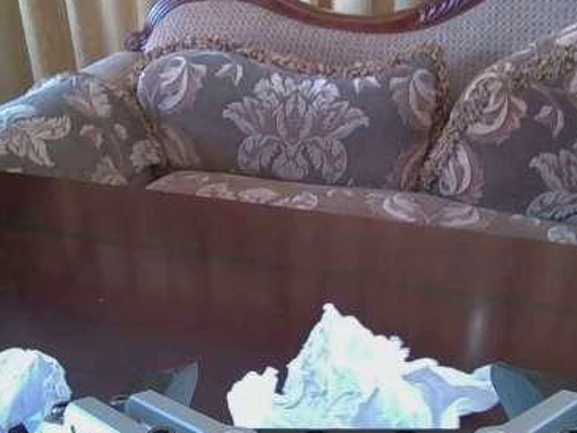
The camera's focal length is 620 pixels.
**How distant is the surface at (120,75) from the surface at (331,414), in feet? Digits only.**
4.6

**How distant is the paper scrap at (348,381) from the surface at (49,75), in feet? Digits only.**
8.0

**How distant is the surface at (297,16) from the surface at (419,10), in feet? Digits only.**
1.0

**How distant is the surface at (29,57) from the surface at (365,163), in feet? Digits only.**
5.5

